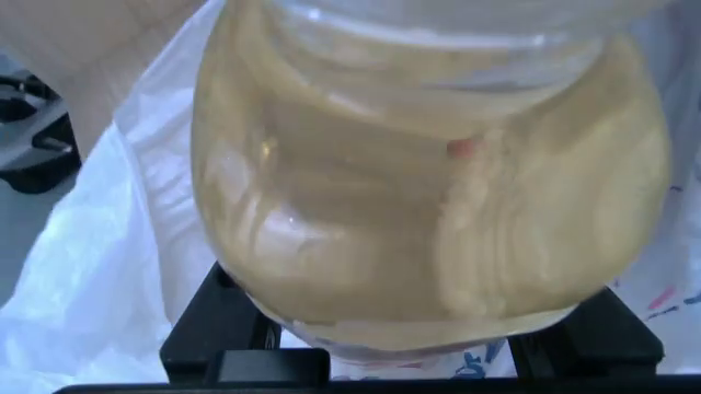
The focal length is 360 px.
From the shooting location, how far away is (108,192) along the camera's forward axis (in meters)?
0.20

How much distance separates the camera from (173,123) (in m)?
0.21

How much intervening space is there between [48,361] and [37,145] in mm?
1417

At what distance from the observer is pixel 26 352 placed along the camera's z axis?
0.555 feet

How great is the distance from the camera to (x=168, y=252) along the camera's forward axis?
0.20m

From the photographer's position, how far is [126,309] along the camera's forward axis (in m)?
0.19

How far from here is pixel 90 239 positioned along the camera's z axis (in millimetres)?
194

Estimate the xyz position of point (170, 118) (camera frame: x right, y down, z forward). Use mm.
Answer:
(-109, -45, 213)

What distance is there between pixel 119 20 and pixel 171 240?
368mm

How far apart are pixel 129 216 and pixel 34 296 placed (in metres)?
0.06

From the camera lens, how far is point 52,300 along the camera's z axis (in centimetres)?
18.2

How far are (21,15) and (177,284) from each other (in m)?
0.40

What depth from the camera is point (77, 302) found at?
183 millimetres

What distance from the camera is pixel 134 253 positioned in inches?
7.80

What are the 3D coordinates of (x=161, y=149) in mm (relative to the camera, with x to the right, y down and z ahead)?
(-112, -26, 210)

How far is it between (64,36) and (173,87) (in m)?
0.32

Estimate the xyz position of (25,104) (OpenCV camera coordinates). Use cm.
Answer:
(-117.7, -32.3, 127.2)

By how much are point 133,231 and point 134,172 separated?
34 millimetres
